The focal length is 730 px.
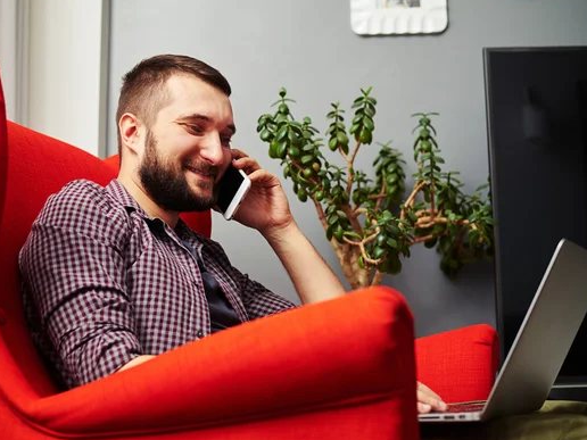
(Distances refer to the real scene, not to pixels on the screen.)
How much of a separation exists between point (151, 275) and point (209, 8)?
1588mm

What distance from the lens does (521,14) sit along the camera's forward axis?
2.50m

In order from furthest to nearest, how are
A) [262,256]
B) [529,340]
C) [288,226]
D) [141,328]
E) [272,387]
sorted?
1. [262,256]
2. [288,226]
3. [141,328]
4. [529,340]
5. [272,387]

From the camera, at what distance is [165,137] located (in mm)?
1363

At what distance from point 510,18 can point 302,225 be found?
101 cm

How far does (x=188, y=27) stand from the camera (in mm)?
2491

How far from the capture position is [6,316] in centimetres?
98

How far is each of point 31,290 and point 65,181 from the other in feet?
1.12

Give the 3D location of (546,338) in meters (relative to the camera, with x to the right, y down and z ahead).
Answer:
(0.32, 0.15, 0.94)

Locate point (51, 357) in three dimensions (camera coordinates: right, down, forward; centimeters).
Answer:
(-35, 20, 104)

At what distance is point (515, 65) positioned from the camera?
2.11 meters

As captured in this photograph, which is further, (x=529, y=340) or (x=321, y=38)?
(x=321, y=38)

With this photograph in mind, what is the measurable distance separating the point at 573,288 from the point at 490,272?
58.7 inches

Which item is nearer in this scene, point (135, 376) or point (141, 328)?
point (135, 376)

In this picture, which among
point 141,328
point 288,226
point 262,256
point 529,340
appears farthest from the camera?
point 262,256

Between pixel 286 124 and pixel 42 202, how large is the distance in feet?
3.17

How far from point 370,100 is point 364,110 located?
5cm

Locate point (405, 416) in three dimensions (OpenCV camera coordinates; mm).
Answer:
(113, 199, 739)

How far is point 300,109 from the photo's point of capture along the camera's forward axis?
97.1 inches

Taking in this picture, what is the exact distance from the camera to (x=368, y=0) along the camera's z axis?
247 centimetres

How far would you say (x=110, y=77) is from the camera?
8.09ft

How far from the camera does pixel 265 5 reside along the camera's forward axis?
2.50 meters

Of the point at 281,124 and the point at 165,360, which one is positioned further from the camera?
the point at 281,124
